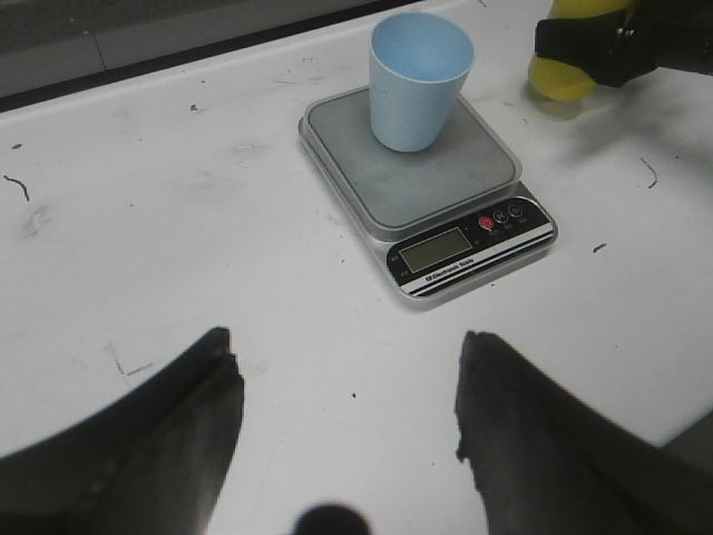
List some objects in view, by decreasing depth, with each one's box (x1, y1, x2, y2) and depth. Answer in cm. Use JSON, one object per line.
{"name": "light blue cup", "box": [369, 12, 475, 152], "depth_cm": 43.2}
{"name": "silver electronic scale", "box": [300, 88, 557, 305], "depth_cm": 42.8}

